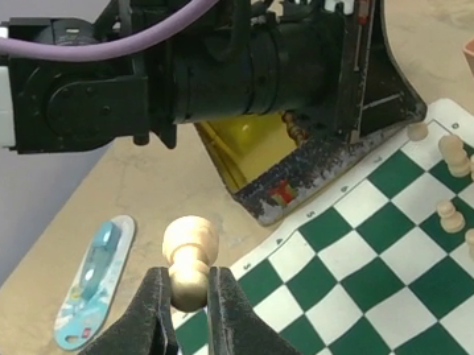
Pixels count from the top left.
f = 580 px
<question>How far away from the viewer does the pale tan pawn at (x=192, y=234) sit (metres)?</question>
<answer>0.155 meters.</answer>
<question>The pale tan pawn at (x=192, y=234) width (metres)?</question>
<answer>0.011 meters.</answer>
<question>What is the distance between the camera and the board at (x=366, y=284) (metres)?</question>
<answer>0.435 meters.</answer>
